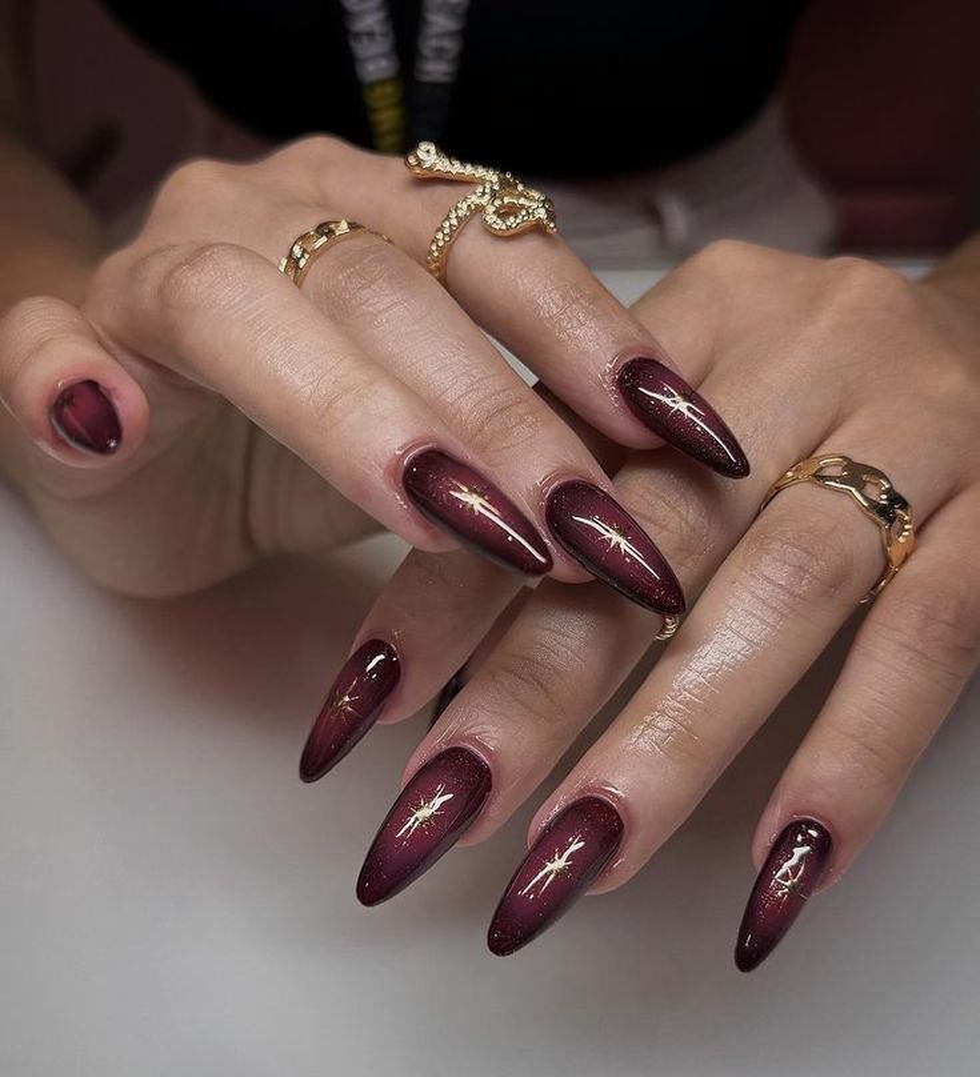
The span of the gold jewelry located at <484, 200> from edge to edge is 1.8 centimeters.
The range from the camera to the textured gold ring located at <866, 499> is 28.2 centimeters.
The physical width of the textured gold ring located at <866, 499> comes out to 2.0 centimeters.
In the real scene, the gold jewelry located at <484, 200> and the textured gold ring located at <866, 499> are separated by 7.2 centimeters, point to point.
